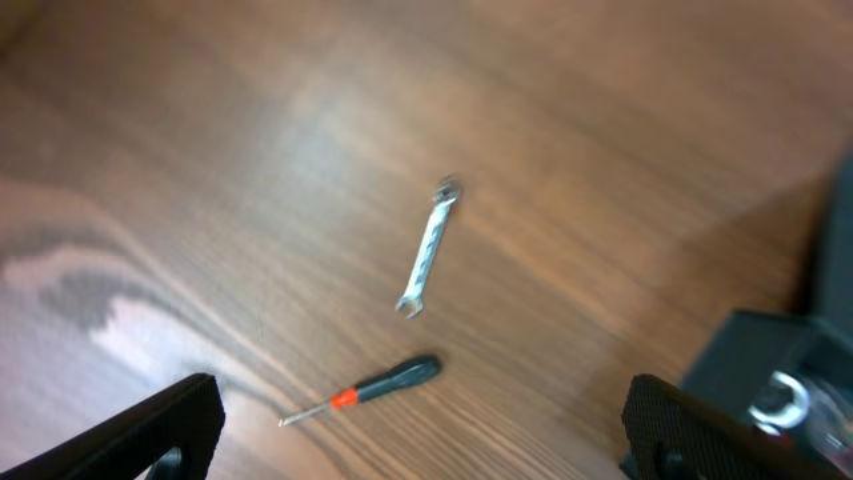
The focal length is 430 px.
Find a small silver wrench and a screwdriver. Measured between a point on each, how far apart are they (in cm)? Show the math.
Small silver wrench: pixel (448, 192), depth ≈ 39.1 cm
Screwdriver: pixel (419, 368), depth ≈ 36.6 cm
Offset in the image plane ≈ 15.4 cm
Depth offset = 39.1 - 36.6 = 2.5 cm
Distance = √(offset in the image plane² + depth offset²) = √(15.4² + 2.5²) = 15.6 cm
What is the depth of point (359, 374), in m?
0.383
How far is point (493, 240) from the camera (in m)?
0.391
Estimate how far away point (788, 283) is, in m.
0.398
